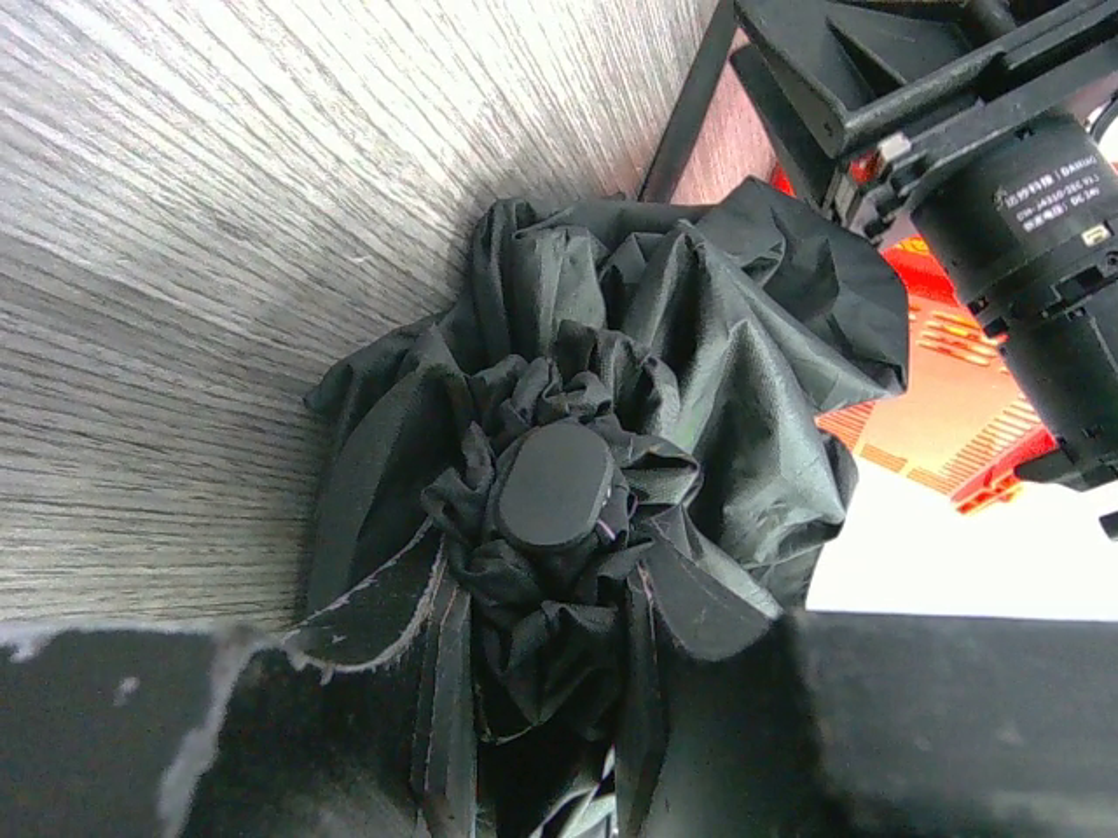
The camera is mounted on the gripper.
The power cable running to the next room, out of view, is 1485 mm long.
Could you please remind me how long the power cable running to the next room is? 1485 mm
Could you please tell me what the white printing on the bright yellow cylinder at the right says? The cylinder with white printing is black, not yellow.
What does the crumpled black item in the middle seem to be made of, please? It seems to be made of a thin, slightly shiny synthetic fabric or plastic sheet.
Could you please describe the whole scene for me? A gripper's worn dark jaws reach in from the bottom edge toward a bunched-up item with a smooth, rounded piece at its centre. It rests on a streaked surface, with another piece of robotic equipment at the upper right. Behind that equipment are some bright red and orange shapes and a white area.
